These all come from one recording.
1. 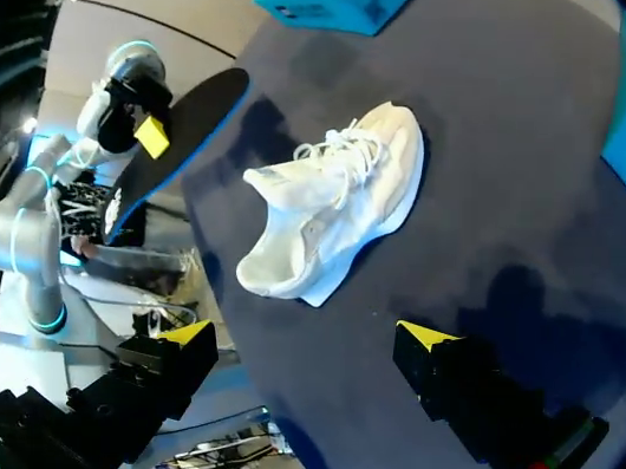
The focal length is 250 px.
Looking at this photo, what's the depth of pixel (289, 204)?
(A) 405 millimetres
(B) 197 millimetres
(B)
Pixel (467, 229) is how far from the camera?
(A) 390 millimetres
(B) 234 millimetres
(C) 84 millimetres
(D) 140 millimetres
(B)
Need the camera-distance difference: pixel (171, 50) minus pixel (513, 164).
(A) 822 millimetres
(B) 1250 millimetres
(A)
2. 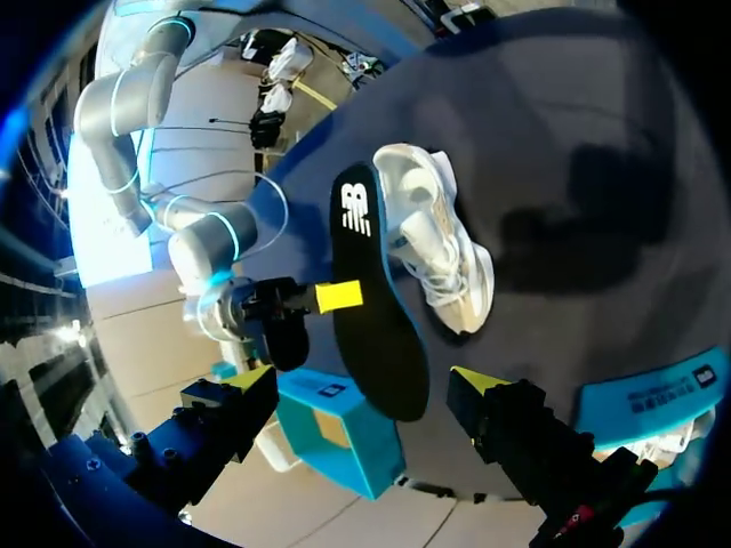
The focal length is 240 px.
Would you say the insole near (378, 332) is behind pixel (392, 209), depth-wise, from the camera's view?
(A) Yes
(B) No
(B)
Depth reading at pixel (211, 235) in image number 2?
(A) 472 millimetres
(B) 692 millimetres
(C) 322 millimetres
(C)
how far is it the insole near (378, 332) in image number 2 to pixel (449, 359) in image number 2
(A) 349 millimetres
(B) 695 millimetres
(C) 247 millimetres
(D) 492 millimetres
(C)
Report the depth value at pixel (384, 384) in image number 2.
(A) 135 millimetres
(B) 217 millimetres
(B)
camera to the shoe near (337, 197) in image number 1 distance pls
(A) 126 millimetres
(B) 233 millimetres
(B)
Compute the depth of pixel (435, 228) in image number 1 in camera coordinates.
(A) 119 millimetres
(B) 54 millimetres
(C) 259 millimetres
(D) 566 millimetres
(C)
